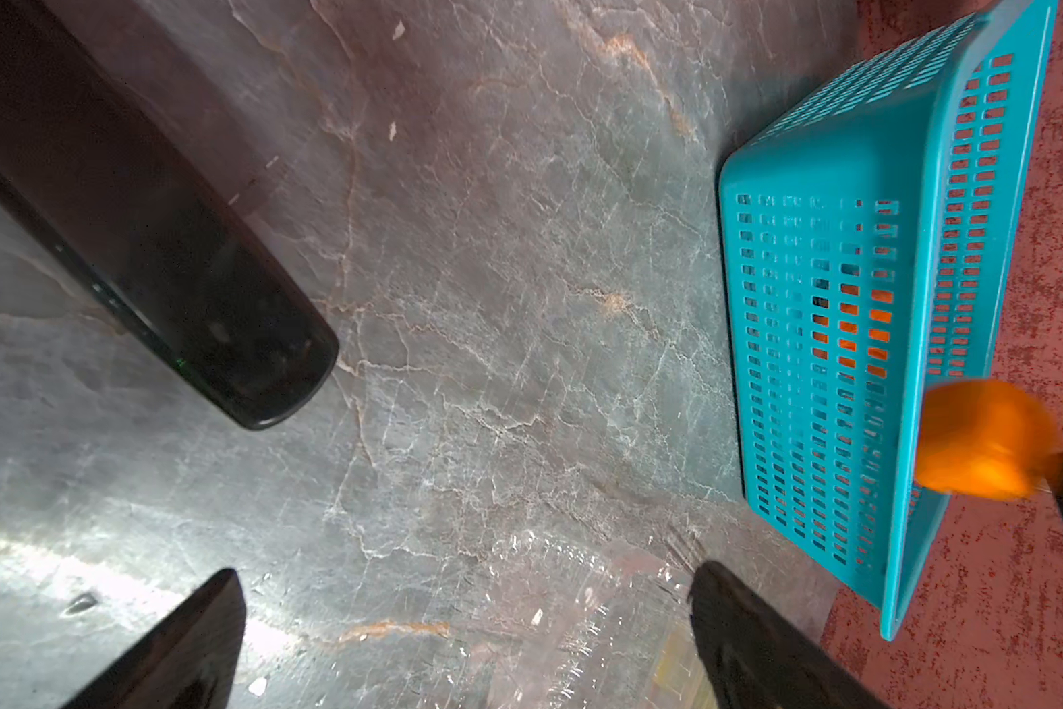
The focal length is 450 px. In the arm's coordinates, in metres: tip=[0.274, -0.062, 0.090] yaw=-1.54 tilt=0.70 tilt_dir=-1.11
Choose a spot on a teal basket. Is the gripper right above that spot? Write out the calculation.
Teal basket: at (872, 196)
Going straight down, the gripper lands at: (329, 447)
Gap right in the picture ≈ 0.223 m
Gap up in the picture ≈ 0.083 m
Picture right, in the arm's axes = (cos(yaw), sin(yaw)) = (cos(-1.54), sin(-1.54)) = (0.031, -1.000)
Picture up, in the arm's axes = (-sin(yaw), cos(yaw)) = (1.000, 0.031)
Move = gap right × picture right + gap up × picture up = 0.223 × (0.031, -1.000) + 0.083 × (1.000, 0.031) = (0.090, -0.220) m
Goal = tip + move = (0.274, -0.062) + (0.090, -0.220) = (0.364, -0.282) m
Distance to move = √(0.090² + (-0.220)²) = 0.238 m
Lined up (within 0.02 m)? 0.238 ≥ 0.02, so no
